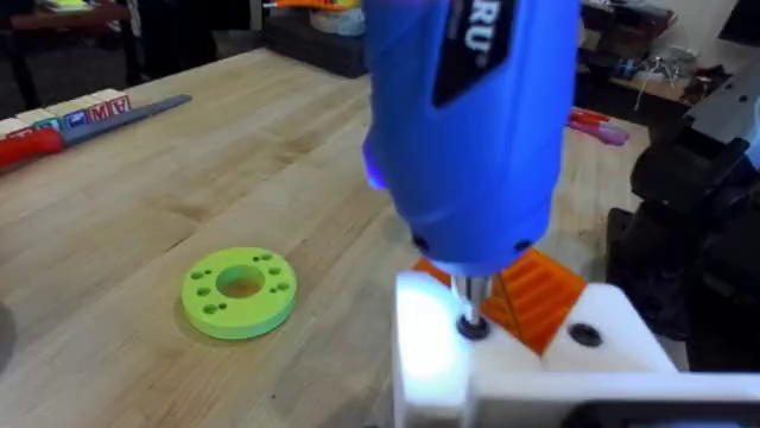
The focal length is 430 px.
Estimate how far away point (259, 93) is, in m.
0.715
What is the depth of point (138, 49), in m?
2.514
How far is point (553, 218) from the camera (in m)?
0.538
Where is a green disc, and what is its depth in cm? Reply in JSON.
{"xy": [239, 284], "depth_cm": 36.6}
